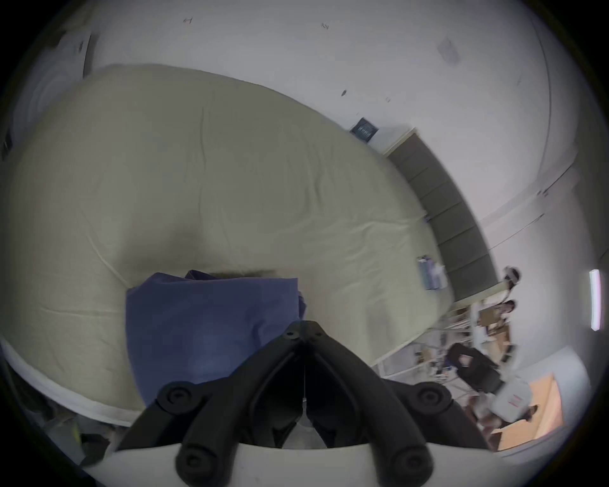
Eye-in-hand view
Report the depth value at point (384,149). Tell me briefly.
Answer:
That's 123.7 cm.
Any idea how far point (324,349) is from point (384,149)? Tell me briefly.
Answer:
Straight line: 155.7 cm.
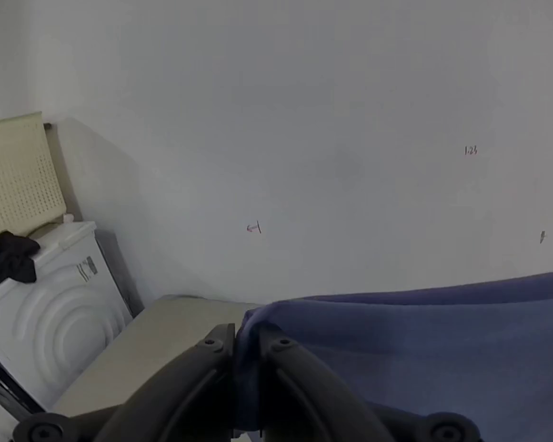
Report the depth value at point (429,283). Tell me briefly.
Answer:
That's 77.8 cm.
Any idea how far point (429,283) is from point (130,253)? Tell me briefly.
Answer:
Straight line: 114.8 cm.
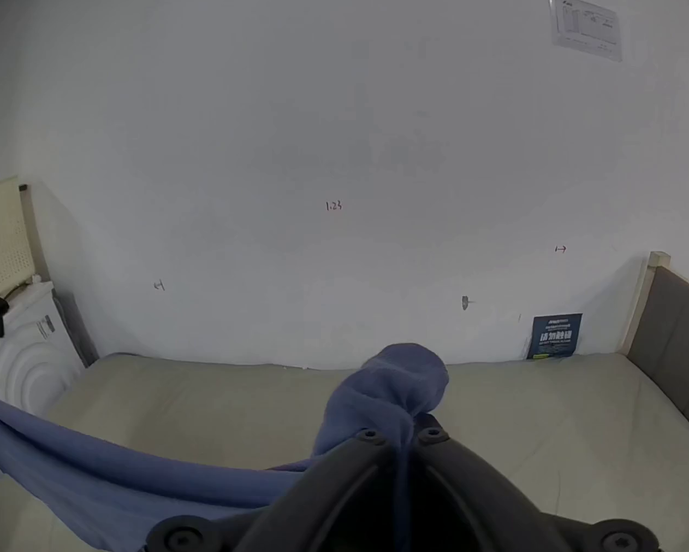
Report the depth value at point (453,347). Tell me briefly.
Answer:
That's 87.2 cm.
Any idea how far point (546,494) is from point (453,347)? Tell me briefly.
Answer:
Straight line: 51.5 cm.
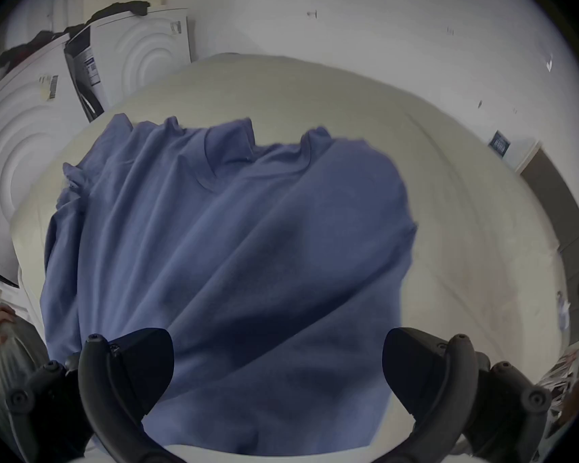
Report the depth value at point (430,149). Tell me briefly.
Answer:
That's 30.3 cm.
Any idea how far point (341,179) is from point (177,219)? Tell me briefly.
Answer:
Straight line: 15.0 cm.
